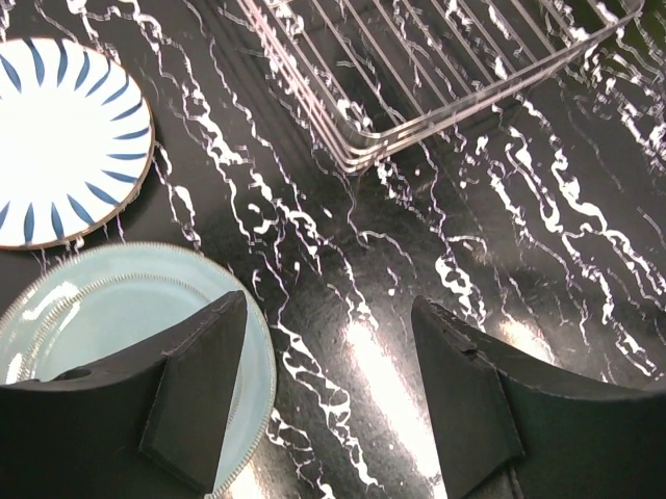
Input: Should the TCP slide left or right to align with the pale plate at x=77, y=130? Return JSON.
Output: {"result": "left"}
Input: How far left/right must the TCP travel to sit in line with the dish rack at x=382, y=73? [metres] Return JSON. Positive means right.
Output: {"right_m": 0.051}
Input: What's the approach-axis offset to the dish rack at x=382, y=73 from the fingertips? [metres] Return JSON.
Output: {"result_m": 0.348}
